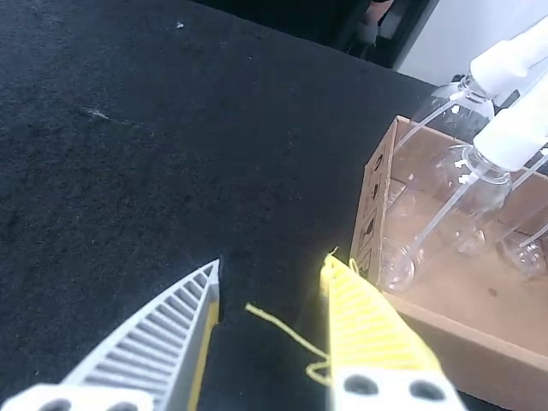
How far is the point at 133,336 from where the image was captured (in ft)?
0.29

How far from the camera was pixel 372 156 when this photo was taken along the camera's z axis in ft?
0.94

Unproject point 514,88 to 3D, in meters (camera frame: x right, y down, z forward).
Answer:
(0.123, -0.055, 0.192)

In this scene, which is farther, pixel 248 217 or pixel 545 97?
pixel 248 217

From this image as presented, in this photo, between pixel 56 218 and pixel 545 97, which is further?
pixel 56 218

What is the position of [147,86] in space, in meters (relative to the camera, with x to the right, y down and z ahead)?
(-0.091, -0.089, 0.303)

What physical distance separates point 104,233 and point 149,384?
15.7 centimetres

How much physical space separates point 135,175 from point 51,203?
0.163ft

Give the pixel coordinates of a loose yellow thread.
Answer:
(281, 324)

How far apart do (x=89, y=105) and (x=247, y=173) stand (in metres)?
0.12

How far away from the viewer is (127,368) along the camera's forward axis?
0.08 metres

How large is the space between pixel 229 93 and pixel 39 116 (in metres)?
0.14

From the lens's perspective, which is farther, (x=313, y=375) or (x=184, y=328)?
(x=313, y=375)

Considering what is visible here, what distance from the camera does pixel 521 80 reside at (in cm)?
19.1

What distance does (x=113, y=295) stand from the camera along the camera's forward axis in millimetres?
198

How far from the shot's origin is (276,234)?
0.24 metres

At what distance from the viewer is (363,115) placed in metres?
0.35

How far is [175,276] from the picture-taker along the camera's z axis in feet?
0.69
